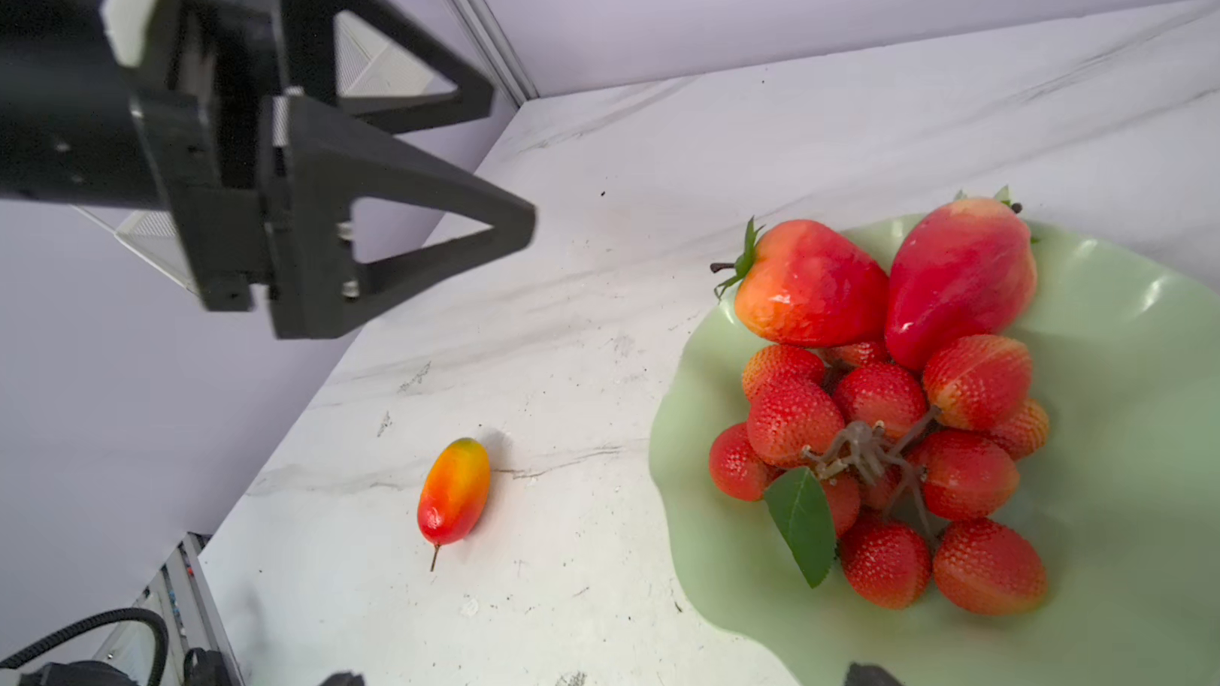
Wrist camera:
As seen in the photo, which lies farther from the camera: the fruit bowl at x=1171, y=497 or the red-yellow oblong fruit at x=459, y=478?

The farther one is the red-yellow oblong fruit.

